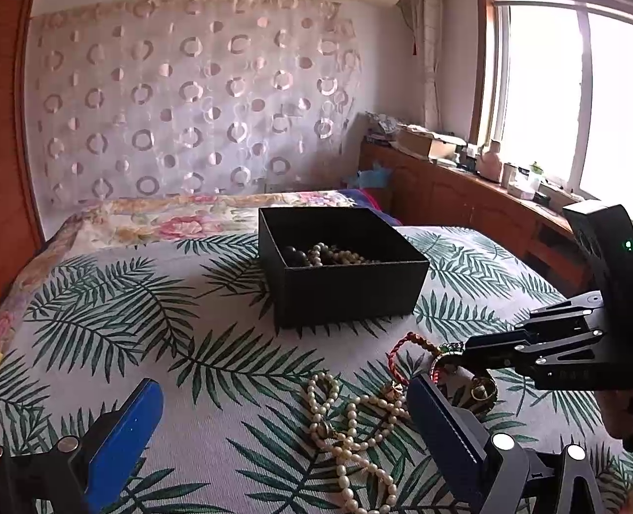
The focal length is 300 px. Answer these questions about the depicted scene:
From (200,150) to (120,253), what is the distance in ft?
5.832

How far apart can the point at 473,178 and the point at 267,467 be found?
1708 millimetres

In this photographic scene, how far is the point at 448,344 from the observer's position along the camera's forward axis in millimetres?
241

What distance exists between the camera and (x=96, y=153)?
1.535 meters

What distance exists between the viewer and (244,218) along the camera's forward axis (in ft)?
3.938

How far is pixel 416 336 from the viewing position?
0.229 m

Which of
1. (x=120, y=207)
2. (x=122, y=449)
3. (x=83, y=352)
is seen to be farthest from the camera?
(x=120, y=207)

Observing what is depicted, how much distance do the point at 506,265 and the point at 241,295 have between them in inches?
15.42

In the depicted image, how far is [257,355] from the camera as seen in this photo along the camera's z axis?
0.208 m

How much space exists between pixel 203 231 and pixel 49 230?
1563 millimetres

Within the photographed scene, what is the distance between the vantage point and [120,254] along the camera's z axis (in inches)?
12.40

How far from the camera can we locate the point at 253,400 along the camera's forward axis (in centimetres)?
17.3

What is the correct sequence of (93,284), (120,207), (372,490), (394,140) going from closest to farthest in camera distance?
(372,490) < (93,284) < (120,207) < (394,140)

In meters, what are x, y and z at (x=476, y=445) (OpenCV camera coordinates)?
(0.046, 0.049, 0.063)

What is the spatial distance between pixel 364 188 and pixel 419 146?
46.4cm

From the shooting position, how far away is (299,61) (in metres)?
1.803

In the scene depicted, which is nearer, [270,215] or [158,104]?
[270,215]

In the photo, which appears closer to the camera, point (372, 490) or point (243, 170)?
point (372, 490)

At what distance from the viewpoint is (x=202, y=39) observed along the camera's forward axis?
149.9cm

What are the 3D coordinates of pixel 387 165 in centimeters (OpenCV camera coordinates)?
(50.3, -65.0, 204.7)

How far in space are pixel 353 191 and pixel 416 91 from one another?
116.2 cm

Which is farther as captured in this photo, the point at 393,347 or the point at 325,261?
the point at 325,261

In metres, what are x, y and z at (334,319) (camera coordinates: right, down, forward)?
(0.015, 0.051, 0.246)
